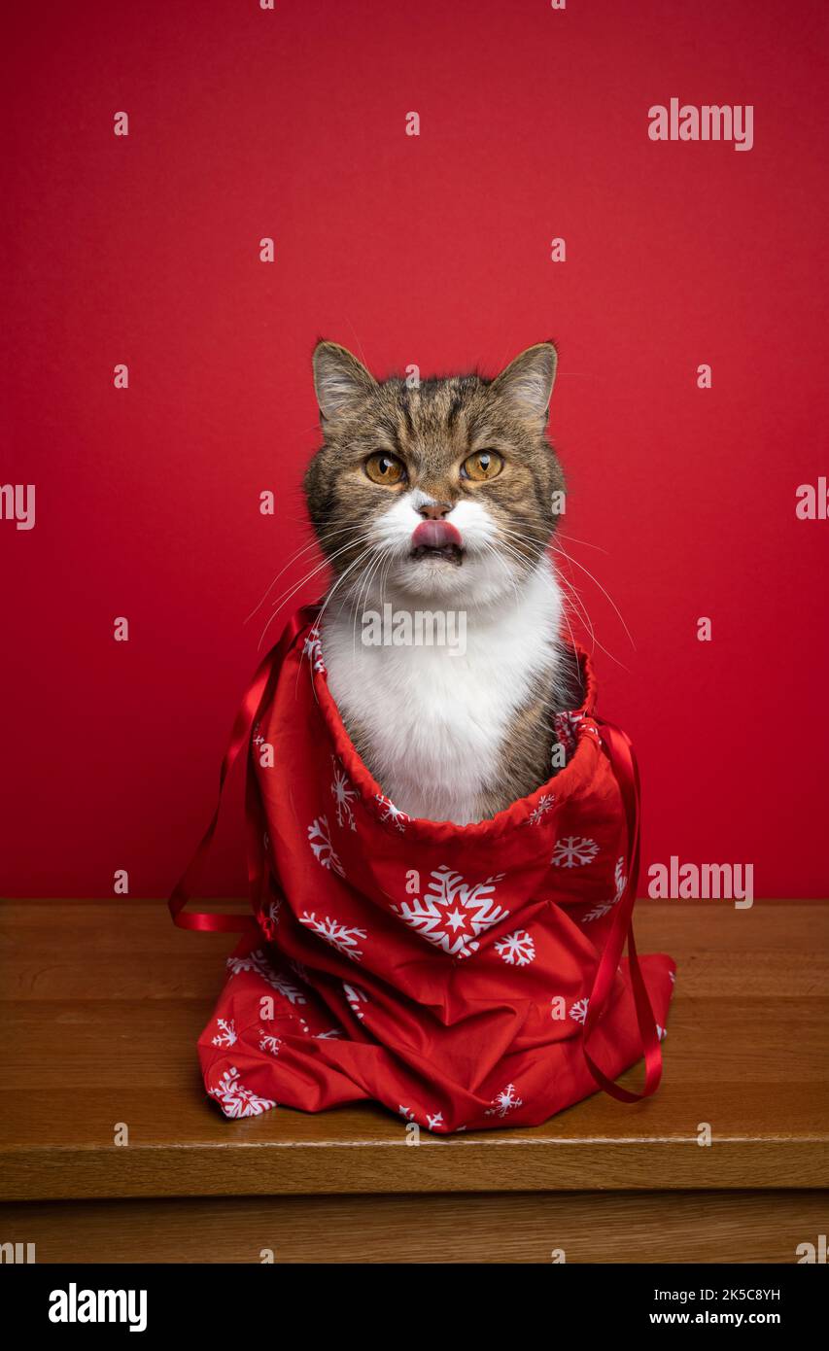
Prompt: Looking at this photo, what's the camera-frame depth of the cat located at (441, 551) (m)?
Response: approximately 0.667 meters

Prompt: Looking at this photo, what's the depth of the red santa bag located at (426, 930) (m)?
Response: approximately 0.680 meters

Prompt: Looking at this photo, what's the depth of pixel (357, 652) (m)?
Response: approximately 0.711 meters

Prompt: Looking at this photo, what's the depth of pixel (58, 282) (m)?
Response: approximately 0.925 meters

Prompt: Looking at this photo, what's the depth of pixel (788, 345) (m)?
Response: approximately 0.945 meters

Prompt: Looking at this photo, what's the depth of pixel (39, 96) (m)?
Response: approximately 0.906 meters

